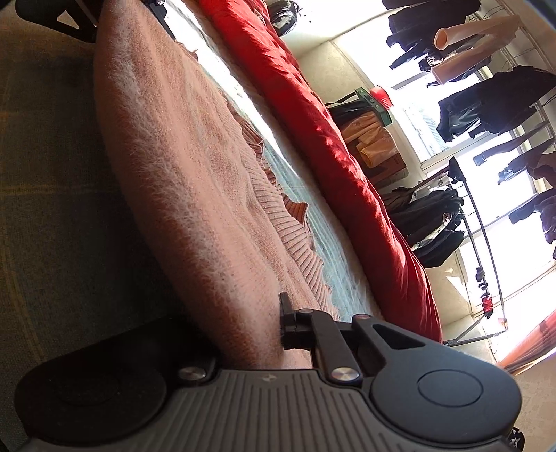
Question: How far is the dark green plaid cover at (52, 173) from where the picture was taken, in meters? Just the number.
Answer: 0.11

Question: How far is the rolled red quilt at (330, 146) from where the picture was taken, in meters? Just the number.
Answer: 0.61

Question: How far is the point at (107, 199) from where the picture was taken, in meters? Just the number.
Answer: 0.14

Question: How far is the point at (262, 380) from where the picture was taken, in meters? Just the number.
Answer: 0.06

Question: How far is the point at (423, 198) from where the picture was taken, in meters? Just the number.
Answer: 1.59

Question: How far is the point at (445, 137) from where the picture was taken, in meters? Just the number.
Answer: 1.66

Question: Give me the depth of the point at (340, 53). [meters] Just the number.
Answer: 2.02

